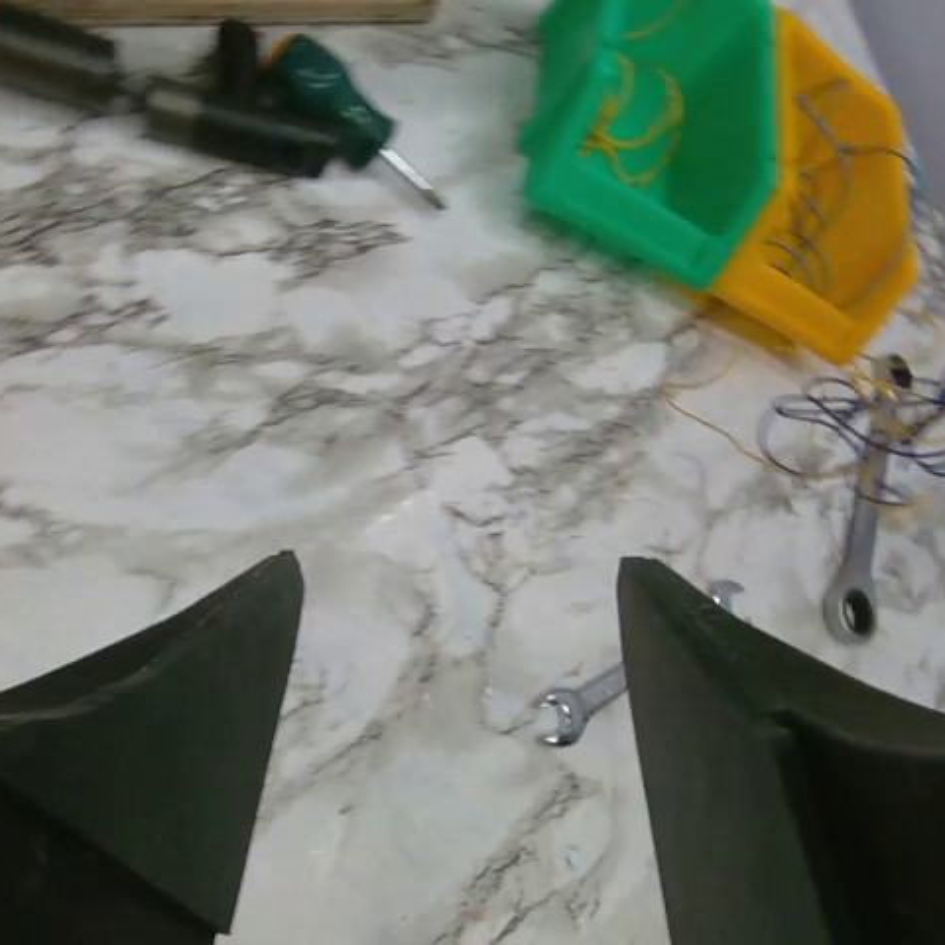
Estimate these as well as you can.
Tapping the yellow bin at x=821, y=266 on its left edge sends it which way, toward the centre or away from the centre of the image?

away from the centre

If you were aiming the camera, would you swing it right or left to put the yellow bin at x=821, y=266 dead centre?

right

